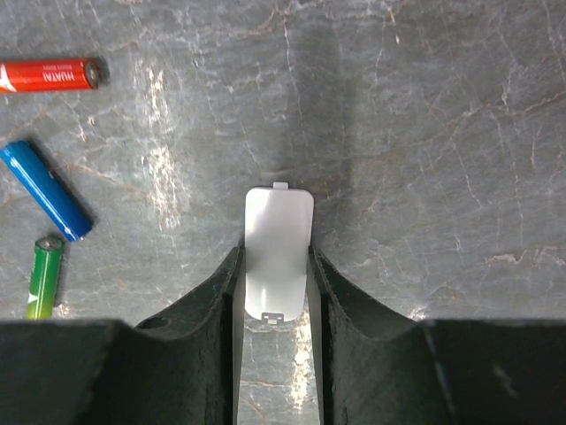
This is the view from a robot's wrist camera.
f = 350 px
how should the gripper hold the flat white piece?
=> gently, by its long sides
depth of the spot at pixel <277, 95>
=> 12.5 cm
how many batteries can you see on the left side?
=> there are three batteries on the left.
Let me know the depth of the spot at pixel <247, 117>.
=> 12.9 cm
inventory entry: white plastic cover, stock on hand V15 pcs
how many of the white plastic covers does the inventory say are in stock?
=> the inventory lists V15 pcs in stock.
does the camera sit more than 30 cm from the small white battery cover @ <278, 226>
Return a boolean.
=> False
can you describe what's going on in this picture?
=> a dark gripper is reaching over a grey, veined stone-like surface, with its fingers on either side of a flat white piece with rounded corners. some cylindrical batteries in red, blue and green lie off to the left.
In this photo, does the spot at pixel <422, 161> lie less than 20 cm from the point the shot was taken from? Return a boolean.
=> True
